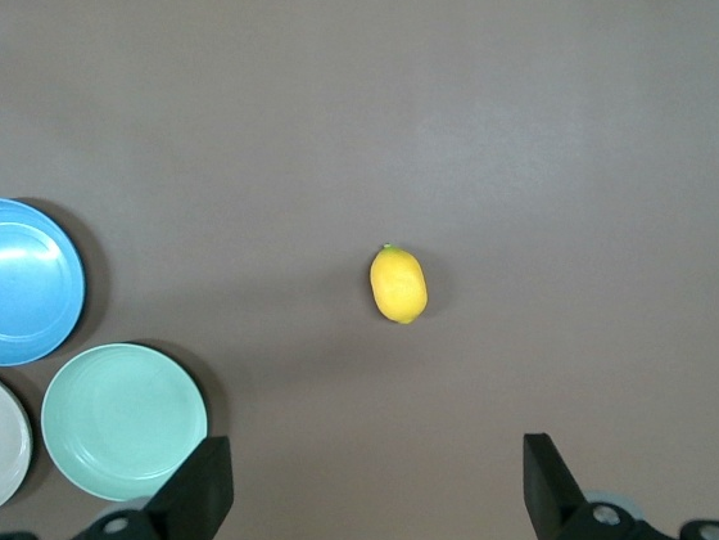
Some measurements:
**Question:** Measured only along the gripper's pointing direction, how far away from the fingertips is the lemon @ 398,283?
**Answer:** 14.5in

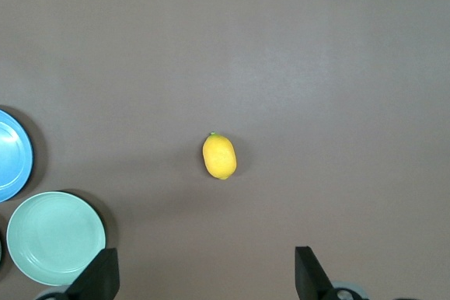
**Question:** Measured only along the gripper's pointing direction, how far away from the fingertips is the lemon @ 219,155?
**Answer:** 14.8in

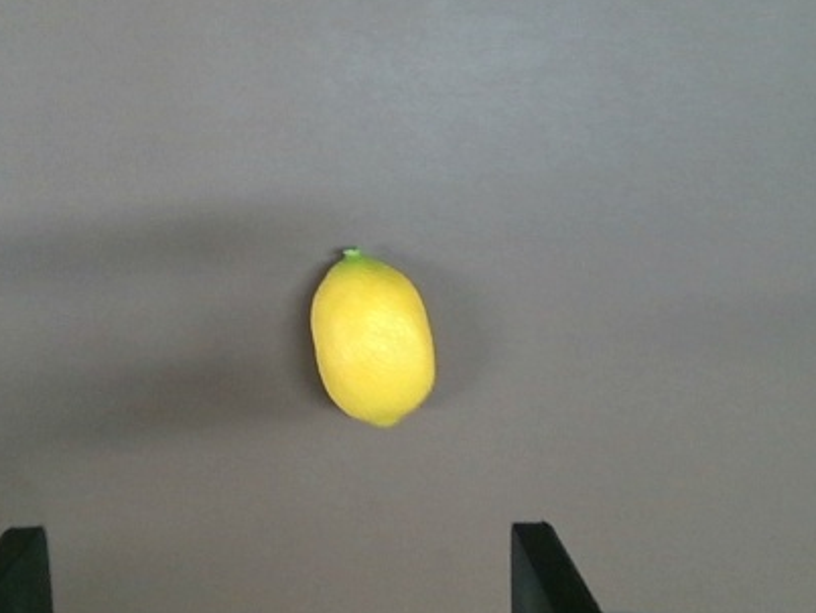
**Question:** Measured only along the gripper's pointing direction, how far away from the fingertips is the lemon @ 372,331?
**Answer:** 8.0in

